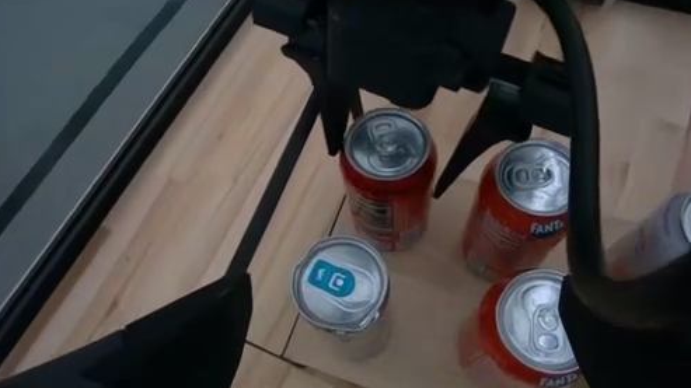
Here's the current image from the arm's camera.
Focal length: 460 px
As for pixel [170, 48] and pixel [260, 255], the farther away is pixel [170, 48].
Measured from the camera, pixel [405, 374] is 34 cm away.
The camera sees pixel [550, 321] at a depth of 23 cm.
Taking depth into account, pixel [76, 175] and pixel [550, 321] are 168 cm apart.
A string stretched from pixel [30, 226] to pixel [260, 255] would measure 140 cm.
